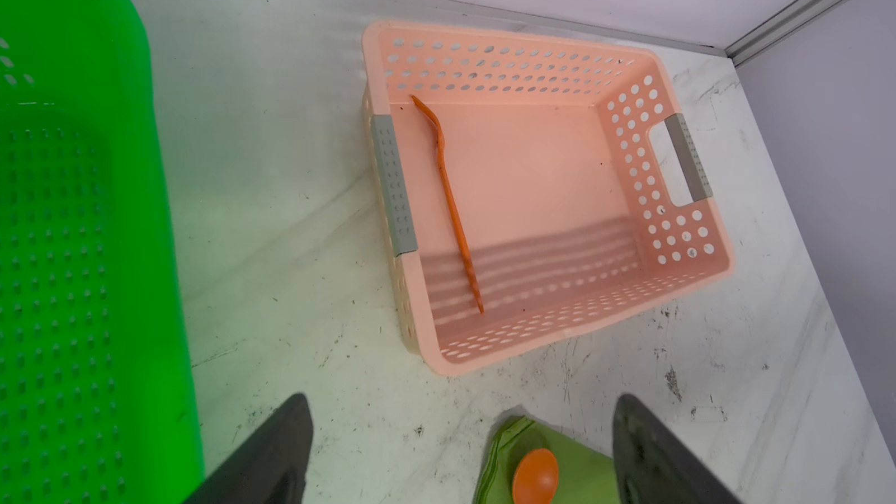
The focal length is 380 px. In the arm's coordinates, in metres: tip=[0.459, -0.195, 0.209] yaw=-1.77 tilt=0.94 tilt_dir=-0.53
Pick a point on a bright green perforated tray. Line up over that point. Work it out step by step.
Bright green perforated tray: at (71, 434)
Spot straight below the gripper: (349, 393)
Gap right in the picture ≈ -0.136 m
Gap up in the picture ≈ -0.015 m
Picture right, in the arm's axes = (cos(yaw), sin(yaw)) = (cos(-1.77), sin(-1.77)) = (-0.198, -0.980)
Picture up, in the arm's axes = (-sin(yaw), cos(yaw)) = (0.980, -0.198)
Move = gap right × picture right + gap up × picture up = -0.136 × (-0.198, -0.980) + (-0.015) × (0.980, -0.198) = (0.012, 0.136) m
Target = tip + move = (0.459, -0.195) + (0.012, 0.136) = (0.471, -0.059) m
Length of the move = √(0.012² + 0.136²) = 0.137 m
Lined up already (within 0.02 m)? 0.137 ≥ 0.02, so no
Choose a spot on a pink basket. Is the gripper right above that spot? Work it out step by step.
Pink basket: at (585, 245)
Spot straight below the gripper: (349, 393)
Gap right in the picture ≈ 0.210 m
Gap up in the picture ≈ 0.118 m
Picture right, in the arm's axes = (cos(yaw), sin(yaw)) = (cos(-1.77), sin(-1.77)) = (-0.198, -0.980)
Picture up, in the arm's axes = (-sin(yaw), cos(yaw)) = (0.980, -0.198)
Move = gap right × picture right + gap up × picture up = 0.210 × (-0.198, -0.980) + 0.118 × (0.980, -0.198) = (0.074, -0.229) m
Target = tip + move = (0.459, -0.195) + (0.074, -0.229) = (0.533, -0.424) m
Length of the move = √(0.074² + (-0.229)²) = 0.241 m
Lined up (within 0.02 m)? 0.241 ≥ 0.02, so no
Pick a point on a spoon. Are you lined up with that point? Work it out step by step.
Spoon: at (537, 471)
Spot straight below the gripper: (349, 393)
Gap right in the picture ≈ 0.133 m
Gap up in the picture ≈ -0.050 m
Picture right, in the arm's axes = (cos(yaw), sin(yaw)) = (cos(-1.77), sin(-1.77)) = (-0.198, -0.980)
Picture up, in the arm's axes = (-sin(yaw), cos(yaw)) = (0.980, -0.198)
Move = gap right × picture right + gap up × picture up = 0.133 × (-0.198, -0.980) + (-0.050) × (0.980, -0.198) = (-0.075, -0.120) m
Target = tip + move = (0.459, -0.195) + (-0.075, -0.120) = (0.384, -0.315) m
Length of the move = √((-0.075)² + (-0.120)²) = 0.142 m
Lined up (within 0.02 m)? 0.142 ≥ 0.02, so no
